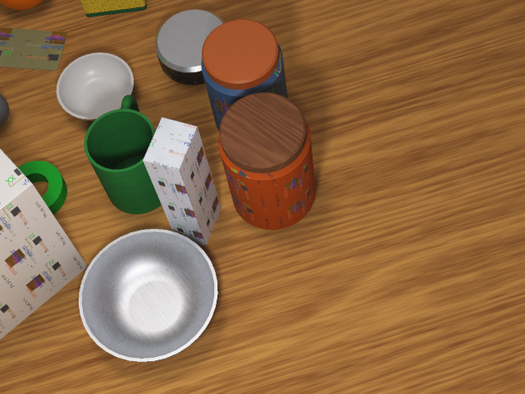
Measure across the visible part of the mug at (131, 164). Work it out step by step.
True size ≈ 11.6 cm
Endpoints: (106, 112), (154, 209)
Size in pixels = √((154 - 106)² + (209 - 112)²) = 108 px
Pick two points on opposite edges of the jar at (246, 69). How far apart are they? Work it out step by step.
True size ≈ 8.1 cm
Endpoints: (204, 80), (282, 60)
Size in pixels = √((282 - 204)² + (80 - 60)²) = 81 px
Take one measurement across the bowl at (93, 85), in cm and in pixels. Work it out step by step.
True size ≈ 8.6 cm
Endpoints: (59, 100), (130, 69)
Size in pixels = √((130 - 59)² + (100 - 69)²) = 77 px
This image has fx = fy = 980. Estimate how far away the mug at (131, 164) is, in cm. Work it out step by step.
Distance from the camera = focal length × true size / size in pixels = 980 × 11.6 / 108 = 105.3 cm
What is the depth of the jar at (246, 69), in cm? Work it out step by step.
Distance from the camera = focal length × true size / size in pixels = 980 × 8.1 / 81 = 98.0 cm
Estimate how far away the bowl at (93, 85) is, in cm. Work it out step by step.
Distance from the camera = focal length × true size / size in pixels = 980 × 8.6 / 77 = 109.5 cm
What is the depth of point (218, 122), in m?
1.04
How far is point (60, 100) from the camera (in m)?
1.08
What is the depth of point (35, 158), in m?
1.08
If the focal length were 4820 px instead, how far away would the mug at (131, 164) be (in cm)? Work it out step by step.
Distance from the camera = focal length × true size / size in pixels = 4820 × 11.6 / 108 = 517.7 cm
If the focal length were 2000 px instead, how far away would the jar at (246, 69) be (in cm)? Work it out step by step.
Distance from the camera = focal length × true size / size in pixels = 2000 × 8.1 / 81 = 200.0 cm
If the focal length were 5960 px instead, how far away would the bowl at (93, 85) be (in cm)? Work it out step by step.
Distance from the camera = focal length × true size / size in pixels = 5960 × 8.6 / 77 = 665.7 cm
